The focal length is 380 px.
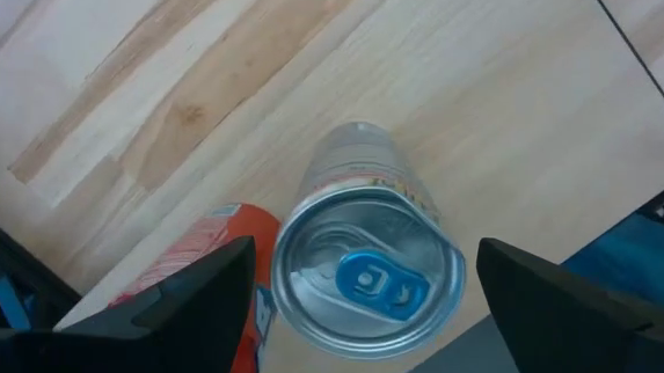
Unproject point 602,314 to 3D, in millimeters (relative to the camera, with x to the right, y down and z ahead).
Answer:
(46, 22, 64)

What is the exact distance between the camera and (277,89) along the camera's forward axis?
0.858 feet

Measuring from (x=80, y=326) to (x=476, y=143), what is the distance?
0.692 feet

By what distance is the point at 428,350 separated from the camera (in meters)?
0.260

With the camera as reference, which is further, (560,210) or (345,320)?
(560,210)

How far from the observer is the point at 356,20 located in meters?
0.248

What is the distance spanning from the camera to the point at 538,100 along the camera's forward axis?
21.4cm

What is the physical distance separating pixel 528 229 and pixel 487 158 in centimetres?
5.5

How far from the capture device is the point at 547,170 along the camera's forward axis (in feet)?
0.736

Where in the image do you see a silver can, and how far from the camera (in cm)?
(367,264), 9.9 cm

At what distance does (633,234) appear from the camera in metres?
0.278

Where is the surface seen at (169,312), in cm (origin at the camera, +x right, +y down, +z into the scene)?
(-2.7, 2.1, 6.3)

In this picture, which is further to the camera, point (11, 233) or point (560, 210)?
point (11, 233)

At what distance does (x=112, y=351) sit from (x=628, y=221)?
0.335 m

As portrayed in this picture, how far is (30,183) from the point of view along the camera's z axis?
286 mm

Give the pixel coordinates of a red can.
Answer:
(256, 233)

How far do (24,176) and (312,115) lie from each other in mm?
235

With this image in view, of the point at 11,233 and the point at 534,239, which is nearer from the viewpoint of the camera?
the point at 534,239

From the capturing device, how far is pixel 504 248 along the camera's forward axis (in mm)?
96
